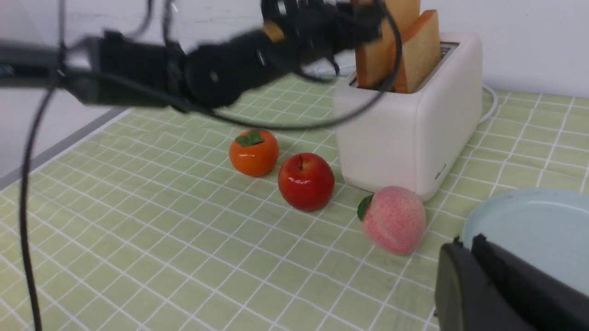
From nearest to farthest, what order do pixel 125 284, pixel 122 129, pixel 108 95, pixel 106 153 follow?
pixel 108 95 < pixel 125 284 < pixel 106 153 < pixel 122 129

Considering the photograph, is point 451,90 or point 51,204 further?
point 51,204

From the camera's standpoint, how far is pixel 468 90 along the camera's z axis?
22.20 inches

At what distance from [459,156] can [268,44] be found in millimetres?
364

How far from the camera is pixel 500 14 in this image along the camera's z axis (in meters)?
0.696

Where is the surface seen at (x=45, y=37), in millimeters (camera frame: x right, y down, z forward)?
(-998, -523, 1618)

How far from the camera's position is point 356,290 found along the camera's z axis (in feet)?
1.567

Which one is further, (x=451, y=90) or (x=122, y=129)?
(x=122, y=129)

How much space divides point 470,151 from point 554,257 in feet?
0.714

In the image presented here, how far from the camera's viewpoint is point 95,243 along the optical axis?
64.8 centimetres

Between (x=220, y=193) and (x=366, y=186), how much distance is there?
248 millimetres

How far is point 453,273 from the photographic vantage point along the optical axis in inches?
3.66

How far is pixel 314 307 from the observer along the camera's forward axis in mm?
473

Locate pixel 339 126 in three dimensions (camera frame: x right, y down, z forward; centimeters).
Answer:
(4.6, -6.0, 53.4)

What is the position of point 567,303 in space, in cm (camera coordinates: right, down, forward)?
(5.1, 2.5, 8.1)

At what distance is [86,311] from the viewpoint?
1.770ft

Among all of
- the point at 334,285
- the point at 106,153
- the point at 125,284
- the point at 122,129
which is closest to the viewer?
the point at 334,285

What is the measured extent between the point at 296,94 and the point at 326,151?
0.251m

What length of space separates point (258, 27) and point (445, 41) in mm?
287

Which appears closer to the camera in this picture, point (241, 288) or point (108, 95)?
point (108, 95)

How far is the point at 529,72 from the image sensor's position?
71.9 cm

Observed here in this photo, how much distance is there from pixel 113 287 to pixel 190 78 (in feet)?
1.124

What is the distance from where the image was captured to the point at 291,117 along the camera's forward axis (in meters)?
0.837
